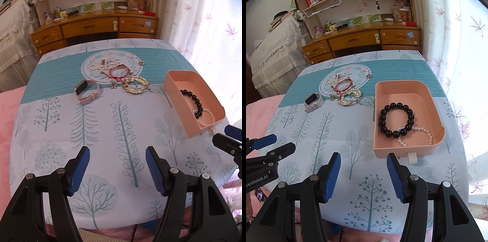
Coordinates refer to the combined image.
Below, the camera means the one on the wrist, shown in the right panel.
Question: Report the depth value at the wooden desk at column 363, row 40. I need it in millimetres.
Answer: 832

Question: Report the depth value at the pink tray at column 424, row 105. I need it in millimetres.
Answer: 263

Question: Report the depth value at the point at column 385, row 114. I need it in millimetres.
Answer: 260

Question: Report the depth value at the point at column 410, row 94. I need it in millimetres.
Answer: 290

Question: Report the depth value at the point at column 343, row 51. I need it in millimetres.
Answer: 962

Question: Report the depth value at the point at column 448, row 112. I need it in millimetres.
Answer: 240

